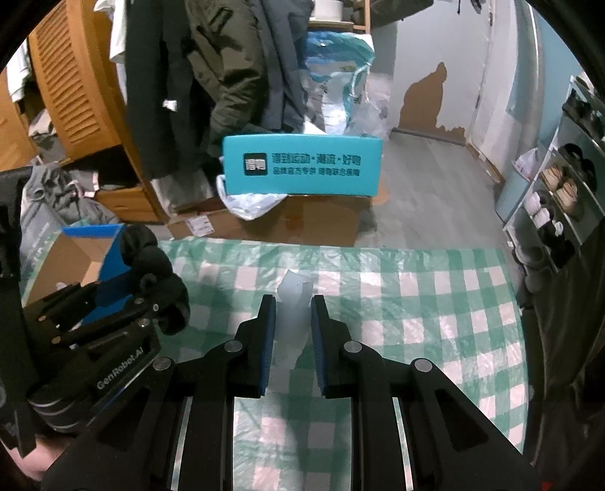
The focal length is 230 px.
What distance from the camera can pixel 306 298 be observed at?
133 mm

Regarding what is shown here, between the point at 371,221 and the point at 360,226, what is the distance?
0.192 ft

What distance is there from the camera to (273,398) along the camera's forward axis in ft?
0.786

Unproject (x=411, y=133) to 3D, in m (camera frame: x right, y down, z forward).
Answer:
(0.831, -0.778, 1.354)

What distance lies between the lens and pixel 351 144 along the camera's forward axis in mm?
442

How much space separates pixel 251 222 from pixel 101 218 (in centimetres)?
75.1

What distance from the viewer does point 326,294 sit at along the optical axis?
31.5 centimetres

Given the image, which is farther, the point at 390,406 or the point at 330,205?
the point at 330,205

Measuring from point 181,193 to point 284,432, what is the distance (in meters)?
0.799

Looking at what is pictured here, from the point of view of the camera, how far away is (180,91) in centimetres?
41.8

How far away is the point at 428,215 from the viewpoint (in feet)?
2.918

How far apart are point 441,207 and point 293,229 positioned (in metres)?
0.756

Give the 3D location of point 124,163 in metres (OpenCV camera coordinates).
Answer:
(-0.839, -0.403, 0.886)

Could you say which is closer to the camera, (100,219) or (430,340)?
(430,340)

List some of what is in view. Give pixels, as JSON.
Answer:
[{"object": "box", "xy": [76, 257]}]

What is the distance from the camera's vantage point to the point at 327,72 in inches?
15.36

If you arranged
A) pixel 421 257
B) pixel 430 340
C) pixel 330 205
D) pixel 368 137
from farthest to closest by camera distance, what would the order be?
pixel 330 205 → pixel 368 137 → pixel 421 257 → pixel 430 340

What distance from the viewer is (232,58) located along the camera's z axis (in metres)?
0.342
